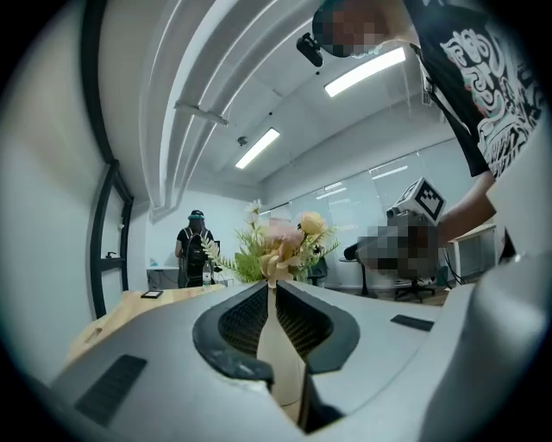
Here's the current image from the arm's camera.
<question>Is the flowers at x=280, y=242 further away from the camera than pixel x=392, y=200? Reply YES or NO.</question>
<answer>NO</answer>
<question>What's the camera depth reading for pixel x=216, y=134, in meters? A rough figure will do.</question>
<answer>I'd estimate 2.4 m.</answer>
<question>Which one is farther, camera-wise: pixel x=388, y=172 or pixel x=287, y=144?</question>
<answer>I'd go with pixel x=287, y=144.</answer>
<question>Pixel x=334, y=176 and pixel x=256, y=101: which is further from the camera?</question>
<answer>Pixel x=334, y=176.</answer>
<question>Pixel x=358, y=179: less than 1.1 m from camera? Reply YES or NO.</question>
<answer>NO</answer>
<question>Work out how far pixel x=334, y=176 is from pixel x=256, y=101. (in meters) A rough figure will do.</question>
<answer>Estimated: 2.4 m.</answer>
